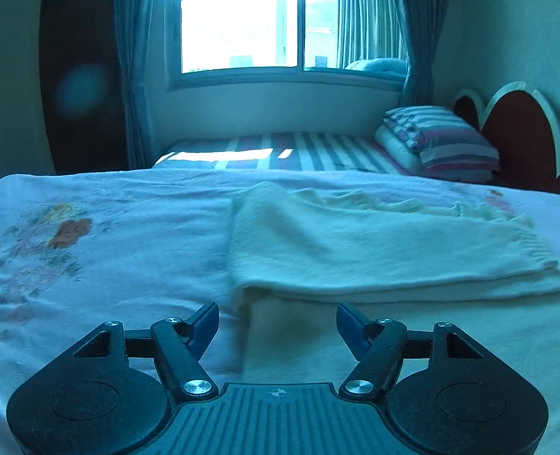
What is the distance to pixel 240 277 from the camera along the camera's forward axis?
17.2 cm

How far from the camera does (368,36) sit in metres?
2.48

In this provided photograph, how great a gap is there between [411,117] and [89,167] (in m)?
2.28

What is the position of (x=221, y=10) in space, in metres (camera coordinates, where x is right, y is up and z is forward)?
(-0.393, 1.493, 1.418)

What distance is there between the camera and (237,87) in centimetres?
162.7

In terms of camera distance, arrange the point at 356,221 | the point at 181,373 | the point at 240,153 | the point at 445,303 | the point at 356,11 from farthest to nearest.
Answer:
the point at 356,11, the point at 240,153, the point at 356,221, the point at 445,303, the point at 181,373

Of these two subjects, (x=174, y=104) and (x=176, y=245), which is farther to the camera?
(x=174, y=104)

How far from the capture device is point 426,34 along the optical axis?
4.314ft

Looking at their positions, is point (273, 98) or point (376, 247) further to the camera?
point (273, 98)

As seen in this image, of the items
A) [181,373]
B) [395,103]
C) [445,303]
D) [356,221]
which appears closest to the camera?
[181,373]

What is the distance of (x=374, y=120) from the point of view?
1.74 meters

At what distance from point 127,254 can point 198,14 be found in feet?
6.41

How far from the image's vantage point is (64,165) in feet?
5.73

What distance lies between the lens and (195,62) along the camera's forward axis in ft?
5.31

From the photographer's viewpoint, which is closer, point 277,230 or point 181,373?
point 181,373

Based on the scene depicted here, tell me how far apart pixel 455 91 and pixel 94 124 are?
265.4cm

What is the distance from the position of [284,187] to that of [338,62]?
9.897 feet

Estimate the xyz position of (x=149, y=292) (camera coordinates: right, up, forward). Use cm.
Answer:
(-10.2, -5.0, 19.4)

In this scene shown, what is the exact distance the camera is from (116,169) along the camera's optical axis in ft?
5.91

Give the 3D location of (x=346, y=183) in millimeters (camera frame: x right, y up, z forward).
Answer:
(89, 59, 357)

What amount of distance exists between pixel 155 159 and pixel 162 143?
175mm

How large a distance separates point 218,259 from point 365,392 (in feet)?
0.61

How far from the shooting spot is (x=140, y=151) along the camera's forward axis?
161.4 centimetres
